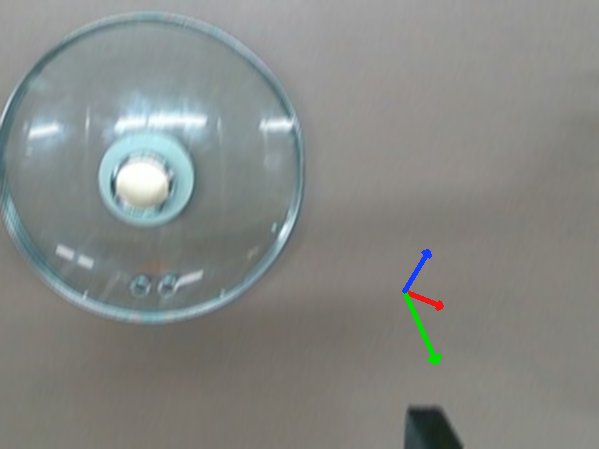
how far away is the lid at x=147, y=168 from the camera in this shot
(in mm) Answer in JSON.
{"value_mm": 504}
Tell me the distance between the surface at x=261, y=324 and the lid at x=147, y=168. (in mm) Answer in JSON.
{"value_mm": 169}
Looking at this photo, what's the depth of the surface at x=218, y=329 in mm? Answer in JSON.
{"value_mm": 596}
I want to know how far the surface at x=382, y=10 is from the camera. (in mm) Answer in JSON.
{"value_mm": 554}
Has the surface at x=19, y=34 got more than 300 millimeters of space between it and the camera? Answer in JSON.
{"value": true}
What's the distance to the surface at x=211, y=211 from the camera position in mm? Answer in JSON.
{"value_mm": 574}
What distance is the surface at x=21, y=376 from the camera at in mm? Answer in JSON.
{"value_mm": 588}
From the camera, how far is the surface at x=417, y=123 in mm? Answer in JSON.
{"value_mm": 576}
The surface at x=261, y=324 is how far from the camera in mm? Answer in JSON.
{"value_mm": 598}
